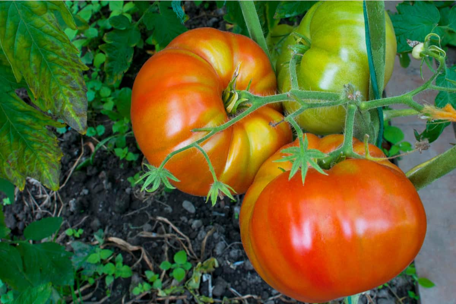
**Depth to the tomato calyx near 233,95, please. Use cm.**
36.8

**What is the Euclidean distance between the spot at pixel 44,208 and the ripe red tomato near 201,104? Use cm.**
27.3

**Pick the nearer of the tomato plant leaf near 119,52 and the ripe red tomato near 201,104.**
ripe red tomato

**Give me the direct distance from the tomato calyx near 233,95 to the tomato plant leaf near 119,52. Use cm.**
15.2

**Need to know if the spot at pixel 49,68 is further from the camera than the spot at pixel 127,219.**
No

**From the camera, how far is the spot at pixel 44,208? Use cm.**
57.5

